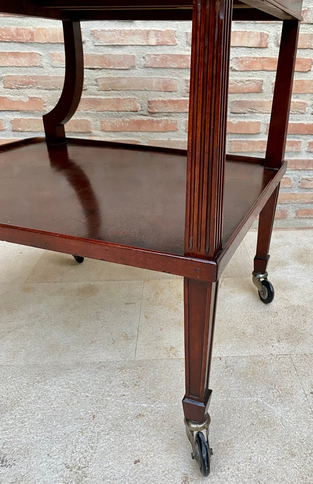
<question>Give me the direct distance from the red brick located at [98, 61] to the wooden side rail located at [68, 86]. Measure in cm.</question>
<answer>About 24.6 cm.</answer>
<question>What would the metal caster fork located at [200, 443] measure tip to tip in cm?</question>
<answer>About 8.6 cm.</answer>
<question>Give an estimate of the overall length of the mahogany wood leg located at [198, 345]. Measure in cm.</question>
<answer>About 21.0 cm.</answer>
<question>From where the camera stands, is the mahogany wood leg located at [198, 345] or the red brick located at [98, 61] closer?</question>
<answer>The mahogany wood leg.</answer>
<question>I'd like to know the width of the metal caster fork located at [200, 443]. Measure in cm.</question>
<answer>About 2.7 cm.</answer>
